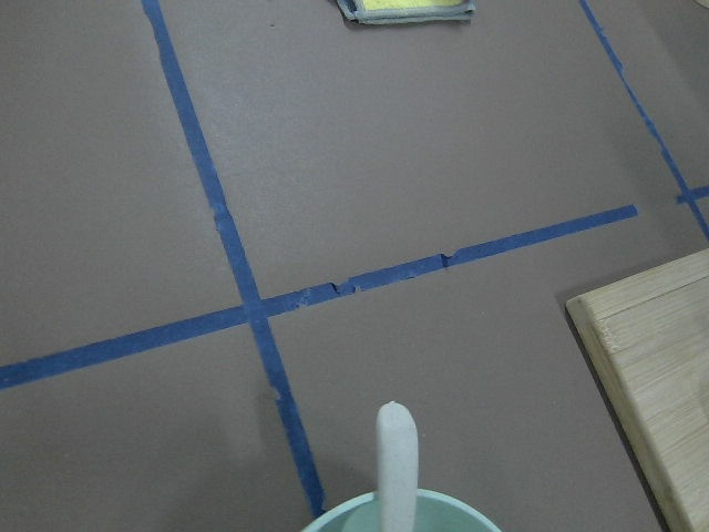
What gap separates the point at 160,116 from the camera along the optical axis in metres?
0.29

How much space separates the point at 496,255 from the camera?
13.59 inches

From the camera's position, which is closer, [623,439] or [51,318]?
[51,318]

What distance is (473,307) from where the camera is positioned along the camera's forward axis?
324 millimetres

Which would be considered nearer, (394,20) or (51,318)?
(51,318)

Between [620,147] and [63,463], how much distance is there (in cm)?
44.8

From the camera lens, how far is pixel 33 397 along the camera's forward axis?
224 mm

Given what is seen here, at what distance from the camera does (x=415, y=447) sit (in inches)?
8.25

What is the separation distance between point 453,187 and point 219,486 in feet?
0.76

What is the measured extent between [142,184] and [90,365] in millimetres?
97

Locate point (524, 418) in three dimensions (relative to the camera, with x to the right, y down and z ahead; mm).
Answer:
(102, 90, 310)

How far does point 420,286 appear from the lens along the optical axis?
0.32m

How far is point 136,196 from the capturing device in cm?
27.0

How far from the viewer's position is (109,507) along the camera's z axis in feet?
0.72

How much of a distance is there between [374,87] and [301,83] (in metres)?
0.05

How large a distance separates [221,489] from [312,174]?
18.0 cm

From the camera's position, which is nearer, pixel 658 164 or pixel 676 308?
pixel 676 308

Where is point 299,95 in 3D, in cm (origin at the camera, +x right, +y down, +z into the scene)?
(-3.5, -11.1, 33.0)

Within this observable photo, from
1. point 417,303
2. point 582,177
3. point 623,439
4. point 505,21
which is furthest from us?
point 505,21

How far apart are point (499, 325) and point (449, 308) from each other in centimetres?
3.6

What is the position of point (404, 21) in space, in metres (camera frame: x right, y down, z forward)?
(0.037, -0.186, 0.387)

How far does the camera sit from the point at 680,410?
1.110ft

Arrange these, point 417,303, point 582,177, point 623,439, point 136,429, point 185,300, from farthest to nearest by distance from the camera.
1. point 582,177
2. point 623,439
3. point 417,303
4. point 185,300
5. point 136,429
